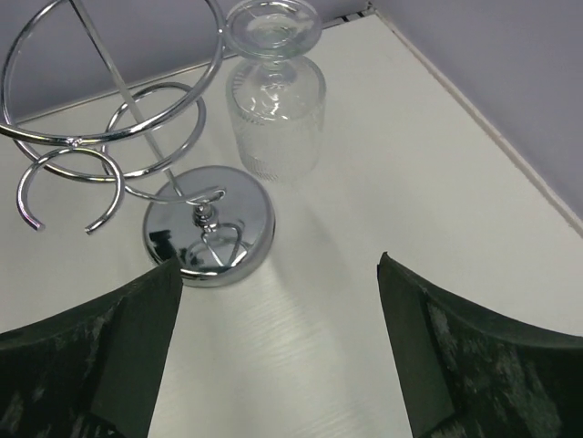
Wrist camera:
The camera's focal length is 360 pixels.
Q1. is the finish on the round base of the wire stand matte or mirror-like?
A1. The round base has a shiny, mirror-like finish.

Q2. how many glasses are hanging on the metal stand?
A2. There is one glass on the stand.

Q3. sideways move needed to align with the rack seen at <110, 137>? A rough figure will do. Tell me briefly.
A3. For the rack seen at <110, 137>: 8 centimetres left.

Q4. Along the line the hand is pointing, how far ahead of the fingertips does the rack seen at <110, 137> lie? A rough figure will do. Answer in a sentence.
A4. That'd be 6 centimetres.

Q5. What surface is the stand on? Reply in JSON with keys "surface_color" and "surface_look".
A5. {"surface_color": "white", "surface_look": "flat and smooth"}

